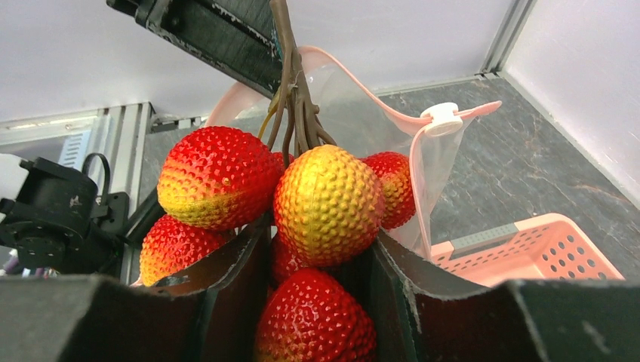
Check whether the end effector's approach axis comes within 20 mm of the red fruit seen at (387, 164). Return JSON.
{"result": false}

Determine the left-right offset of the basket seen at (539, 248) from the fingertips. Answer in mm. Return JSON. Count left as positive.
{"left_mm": -264}

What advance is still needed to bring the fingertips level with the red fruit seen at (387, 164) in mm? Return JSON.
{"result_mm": 20}

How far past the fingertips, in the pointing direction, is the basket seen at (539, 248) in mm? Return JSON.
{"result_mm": 100}

